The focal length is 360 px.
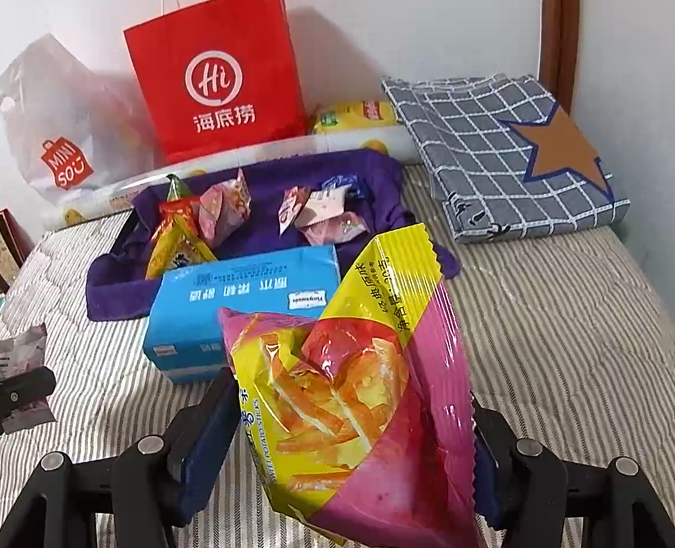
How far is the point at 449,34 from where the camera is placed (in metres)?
0.491

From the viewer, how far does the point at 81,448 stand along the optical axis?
0.749 ft

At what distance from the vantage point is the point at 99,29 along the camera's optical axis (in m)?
0.411

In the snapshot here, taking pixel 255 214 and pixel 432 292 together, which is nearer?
pixel 432 292

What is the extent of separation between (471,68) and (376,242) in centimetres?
60.6

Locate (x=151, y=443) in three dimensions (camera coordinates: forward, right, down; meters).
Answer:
(0.072, -0.046, 0.041)

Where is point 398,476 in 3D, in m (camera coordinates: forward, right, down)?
(0.079, 0.015, 0.051)

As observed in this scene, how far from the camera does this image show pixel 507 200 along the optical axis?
13.91 inches

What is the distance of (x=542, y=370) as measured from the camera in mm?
245

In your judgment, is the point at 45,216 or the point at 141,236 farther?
the point at 45,216

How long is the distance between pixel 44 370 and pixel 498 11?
2.471 feet

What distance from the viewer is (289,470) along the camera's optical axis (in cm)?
8.4

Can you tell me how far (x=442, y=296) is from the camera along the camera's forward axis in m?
0.094

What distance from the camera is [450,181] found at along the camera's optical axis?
355 millimetres

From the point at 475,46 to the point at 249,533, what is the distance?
719 mm

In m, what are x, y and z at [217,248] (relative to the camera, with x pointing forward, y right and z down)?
(0.386, -0.135, -0.029)

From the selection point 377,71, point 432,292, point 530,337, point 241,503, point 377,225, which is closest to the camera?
point 432,292

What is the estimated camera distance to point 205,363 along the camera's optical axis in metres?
0.253

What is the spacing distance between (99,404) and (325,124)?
18.42 inches

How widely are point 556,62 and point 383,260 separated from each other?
0.667 m

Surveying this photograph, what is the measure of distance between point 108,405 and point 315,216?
0.273 meters

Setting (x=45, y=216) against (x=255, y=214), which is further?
(x=45, y=216)

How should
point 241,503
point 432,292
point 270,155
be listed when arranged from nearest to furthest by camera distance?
point 432,292
point 241,503
point 270,155
